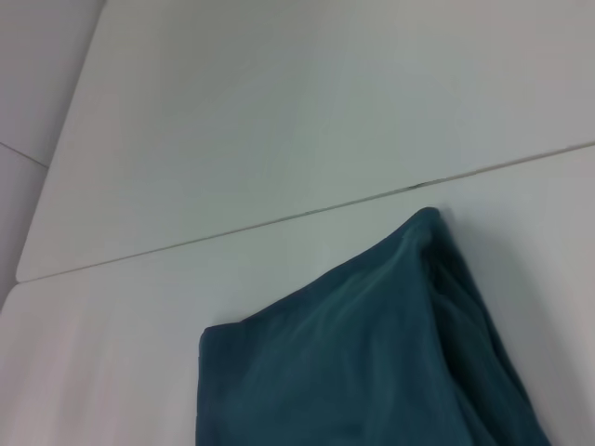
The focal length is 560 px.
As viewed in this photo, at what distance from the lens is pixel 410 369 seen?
0.38 metres

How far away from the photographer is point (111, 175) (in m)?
0.81

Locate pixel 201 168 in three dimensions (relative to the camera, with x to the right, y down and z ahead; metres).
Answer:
(-0.121, -0.067, 0.668)

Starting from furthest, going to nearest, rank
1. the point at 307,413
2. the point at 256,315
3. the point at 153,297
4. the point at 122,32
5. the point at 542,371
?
the point at 122,32 → the point at 153,297 → the point at 256,315 → the point at 307,413 → the point at 542,371

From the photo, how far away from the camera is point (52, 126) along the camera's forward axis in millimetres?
998

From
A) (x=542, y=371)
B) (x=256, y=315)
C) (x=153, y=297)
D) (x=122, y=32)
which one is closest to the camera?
(x=542, y=371)

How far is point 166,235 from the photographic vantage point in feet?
2.15

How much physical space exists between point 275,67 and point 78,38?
0.58 m

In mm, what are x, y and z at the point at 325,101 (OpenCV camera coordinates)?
(23, -125, 572)

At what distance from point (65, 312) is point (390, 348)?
0.49 m

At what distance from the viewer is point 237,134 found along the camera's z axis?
0.65m

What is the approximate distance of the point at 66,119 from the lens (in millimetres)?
1004

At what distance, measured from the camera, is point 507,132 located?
422mm

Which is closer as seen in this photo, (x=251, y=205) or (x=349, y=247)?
(x=349, y=247)

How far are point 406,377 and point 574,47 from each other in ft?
0.88

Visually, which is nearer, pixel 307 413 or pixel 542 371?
pixel 542 371

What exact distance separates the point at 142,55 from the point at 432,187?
2.094 feet

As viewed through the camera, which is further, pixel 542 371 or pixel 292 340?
pixel 292 340

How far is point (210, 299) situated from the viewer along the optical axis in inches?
21.94

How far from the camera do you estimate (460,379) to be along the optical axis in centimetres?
36.3

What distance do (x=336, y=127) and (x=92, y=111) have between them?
0.56 meters

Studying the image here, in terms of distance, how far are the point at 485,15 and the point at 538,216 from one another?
7.95 inches

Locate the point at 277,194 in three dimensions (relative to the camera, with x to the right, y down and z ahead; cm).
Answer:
(-2.6, -3.0, 56.0)
